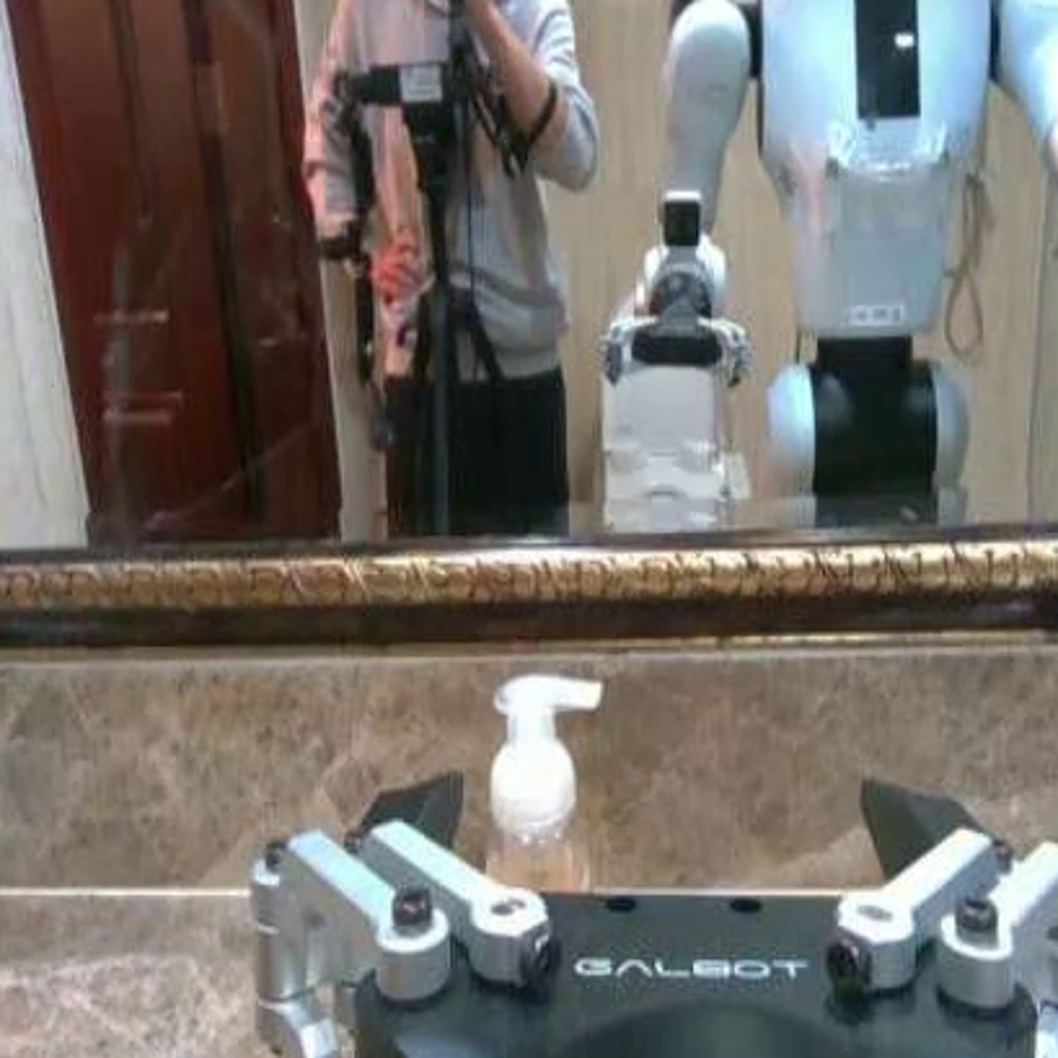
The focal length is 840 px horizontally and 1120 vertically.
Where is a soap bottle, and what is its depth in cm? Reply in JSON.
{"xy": [539, 854], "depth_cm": 33.6}
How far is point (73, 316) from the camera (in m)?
0.905
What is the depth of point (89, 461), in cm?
90.2
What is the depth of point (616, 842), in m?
0.436
